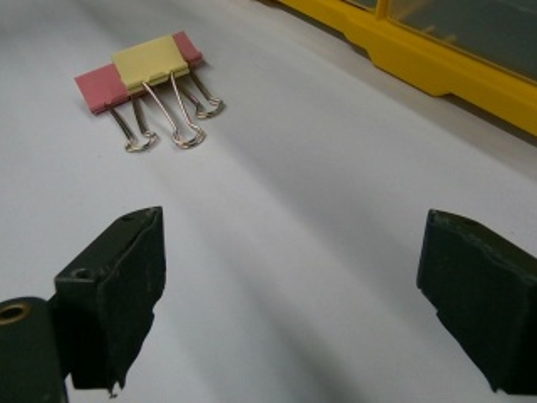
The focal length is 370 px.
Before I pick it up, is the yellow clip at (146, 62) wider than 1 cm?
Yes
